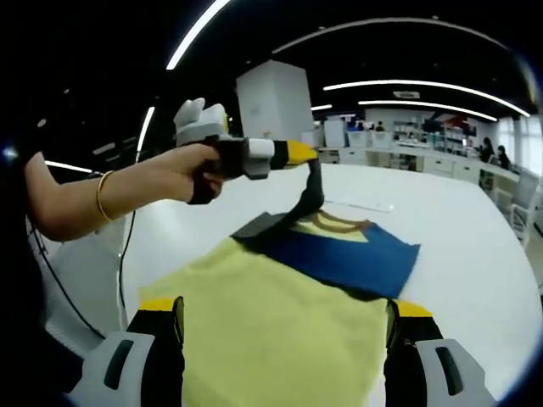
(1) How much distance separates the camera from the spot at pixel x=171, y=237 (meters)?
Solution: 0.446
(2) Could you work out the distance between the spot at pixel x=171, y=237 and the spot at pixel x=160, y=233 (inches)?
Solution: 3.2
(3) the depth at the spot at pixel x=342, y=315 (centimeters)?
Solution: 18.1
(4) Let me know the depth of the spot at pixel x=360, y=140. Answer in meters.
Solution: 2.096
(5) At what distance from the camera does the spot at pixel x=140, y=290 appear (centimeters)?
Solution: 25.1
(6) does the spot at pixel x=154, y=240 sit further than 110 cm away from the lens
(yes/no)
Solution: No.
